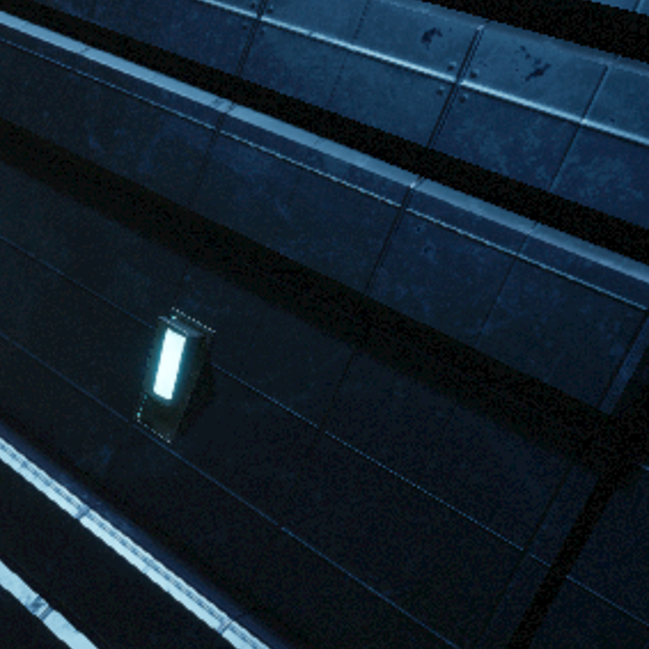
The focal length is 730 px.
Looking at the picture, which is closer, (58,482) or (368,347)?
(368,347)

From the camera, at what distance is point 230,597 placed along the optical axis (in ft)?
16.9

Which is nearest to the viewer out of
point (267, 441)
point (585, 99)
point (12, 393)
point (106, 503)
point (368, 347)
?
point (585, 99)

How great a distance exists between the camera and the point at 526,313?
4019 mm

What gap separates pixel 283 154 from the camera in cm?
483

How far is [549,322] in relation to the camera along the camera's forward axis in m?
3.96

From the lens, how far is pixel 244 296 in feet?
16.9

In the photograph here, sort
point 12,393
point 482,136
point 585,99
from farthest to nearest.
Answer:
point 12,393 > point 482,136 > point 585,99

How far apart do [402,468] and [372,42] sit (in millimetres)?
2587

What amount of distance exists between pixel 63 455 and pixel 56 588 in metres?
1.05

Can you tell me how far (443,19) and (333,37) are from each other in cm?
71

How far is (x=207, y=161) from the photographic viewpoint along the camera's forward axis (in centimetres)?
512

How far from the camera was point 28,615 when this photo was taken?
573 cm

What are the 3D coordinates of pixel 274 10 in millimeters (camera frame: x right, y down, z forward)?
(-321, -1980, 4927)

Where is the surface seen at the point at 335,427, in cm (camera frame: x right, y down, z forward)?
(8, 70, 476)

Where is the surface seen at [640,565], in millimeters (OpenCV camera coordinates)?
(1707, 1310, 3835)

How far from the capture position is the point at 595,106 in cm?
393

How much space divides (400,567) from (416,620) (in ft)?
1.10

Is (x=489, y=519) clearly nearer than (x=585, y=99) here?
No

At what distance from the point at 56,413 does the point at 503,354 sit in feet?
12.4

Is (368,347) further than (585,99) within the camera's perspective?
Yes

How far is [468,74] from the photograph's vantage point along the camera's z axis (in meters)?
4.27

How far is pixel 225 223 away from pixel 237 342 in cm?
82
